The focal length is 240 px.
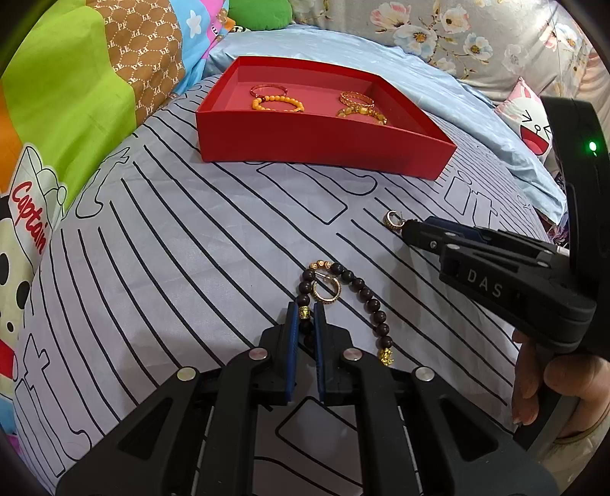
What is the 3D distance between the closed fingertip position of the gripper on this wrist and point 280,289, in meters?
0.019

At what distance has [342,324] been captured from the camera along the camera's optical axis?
0.129 meters

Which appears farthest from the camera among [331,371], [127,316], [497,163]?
[497,163]

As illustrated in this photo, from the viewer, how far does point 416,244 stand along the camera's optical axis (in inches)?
6.23

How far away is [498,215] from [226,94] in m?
0.383

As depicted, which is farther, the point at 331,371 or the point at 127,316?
the point at 127,316

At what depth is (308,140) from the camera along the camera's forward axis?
0.578ft

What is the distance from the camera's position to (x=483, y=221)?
21.0cm

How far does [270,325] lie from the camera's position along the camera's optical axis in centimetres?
12.3

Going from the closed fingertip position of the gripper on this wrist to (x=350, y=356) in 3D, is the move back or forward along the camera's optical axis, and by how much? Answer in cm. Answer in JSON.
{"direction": "back", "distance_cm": 5.8}

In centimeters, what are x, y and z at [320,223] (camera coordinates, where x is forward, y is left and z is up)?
(16.6, -1.1, 1.8)

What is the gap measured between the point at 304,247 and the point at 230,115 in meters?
0.112

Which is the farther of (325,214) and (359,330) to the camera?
(325,214)

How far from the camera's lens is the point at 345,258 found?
0.504 ft

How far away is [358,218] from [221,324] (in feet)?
0.402

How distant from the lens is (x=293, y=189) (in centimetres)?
17.8

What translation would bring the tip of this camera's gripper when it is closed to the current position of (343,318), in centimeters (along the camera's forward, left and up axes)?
(0.1, -2.3, -0.6)

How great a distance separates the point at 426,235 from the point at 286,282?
9.8 centimetres

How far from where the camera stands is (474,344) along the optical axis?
131 millimetres

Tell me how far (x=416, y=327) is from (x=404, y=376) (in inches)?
3.09

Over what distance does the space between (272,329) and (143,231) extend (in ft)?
0.383

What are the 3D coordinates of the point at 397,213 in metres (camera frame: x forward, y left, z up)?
(0.186, -0.078, 0.030)

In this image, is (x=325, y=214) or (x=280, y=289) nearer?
(x=280, y=289)

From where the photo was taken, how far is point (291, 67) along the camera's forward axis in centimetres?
29.7

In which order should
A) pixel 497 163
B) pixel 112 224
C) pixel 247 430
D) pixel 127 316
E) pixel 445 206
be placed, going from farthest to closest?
1. pixel 497 163
2. pixel 445 206
3. pixel 112 224
4. pixel 127 316
5. pixel 247 430

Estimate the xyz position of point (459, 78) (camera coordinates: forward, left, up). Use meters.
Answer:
(0.806, -0.841, 0.922)

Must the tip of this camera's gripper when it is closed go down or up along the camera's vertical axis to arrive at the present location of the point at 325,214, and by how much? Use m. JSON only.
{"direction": "up", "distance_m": 0.060}
